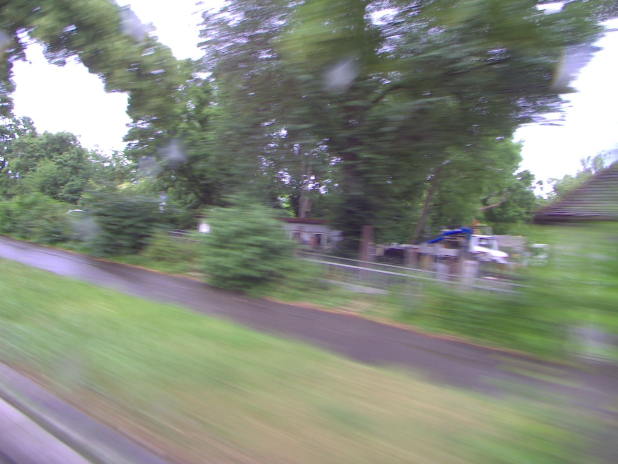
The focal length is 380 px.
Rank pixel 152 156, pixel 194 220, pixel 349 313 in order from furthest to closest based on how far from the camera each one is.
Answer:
pixel 194 220 > pixel 152 156 > pixel 349 313

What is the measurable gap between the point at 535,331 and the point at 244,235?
5.38m

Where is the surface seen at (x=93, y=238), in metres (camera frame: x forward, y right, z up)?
(10.62, -6.20, -0.19)

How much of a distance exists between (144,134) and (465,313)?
20.7m

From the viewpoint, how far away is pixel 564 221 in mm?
12087

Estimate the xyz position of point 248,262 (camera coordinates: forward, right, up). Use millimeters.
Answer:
(8112, -1300, -635)

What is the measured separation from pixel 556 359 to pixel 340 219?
38.7 feet

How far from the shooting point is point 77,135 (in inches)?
1685

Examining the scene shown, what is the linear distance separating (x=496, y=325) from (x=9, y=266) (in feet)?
28.2

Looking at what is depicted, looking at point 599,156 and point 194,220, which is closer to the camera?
point 599,156

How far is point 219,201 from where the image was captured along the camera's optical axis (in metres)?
29.6

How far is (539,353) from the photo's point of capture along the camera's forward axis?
18.8 feet

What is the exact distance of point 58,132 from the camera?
137 ft

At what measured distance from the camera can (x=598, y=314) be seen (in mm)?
1916

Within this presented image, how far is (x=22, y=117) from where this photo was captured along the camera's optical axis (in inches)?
2091

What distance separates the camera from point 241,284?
8.01 meters

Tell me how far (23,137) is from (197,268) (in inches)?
2128

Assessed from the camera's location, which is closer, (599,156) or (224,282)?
(599,156)

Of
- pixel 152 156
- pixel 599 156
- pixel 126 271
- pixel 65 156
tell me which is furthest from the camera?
pixel 65 156

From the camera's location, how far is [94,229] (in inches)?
405

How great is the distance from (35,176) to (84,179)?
5.01 m

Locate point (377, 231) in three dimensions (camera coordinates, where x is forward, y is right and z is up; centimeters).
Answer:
(1709, 303, 0)

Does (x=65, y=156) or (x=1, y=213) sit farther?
(x=65, y=156)
